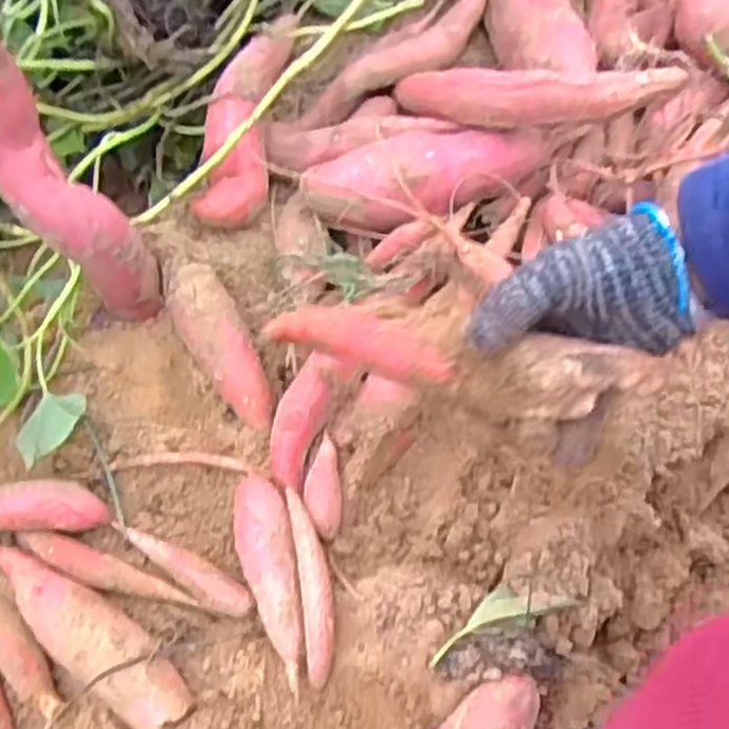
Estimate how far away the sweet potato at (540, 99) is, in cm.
58.2
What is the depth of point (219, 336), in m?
0.587
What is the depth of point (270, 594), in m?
0.534
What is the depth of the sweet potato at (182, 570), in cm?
57.4
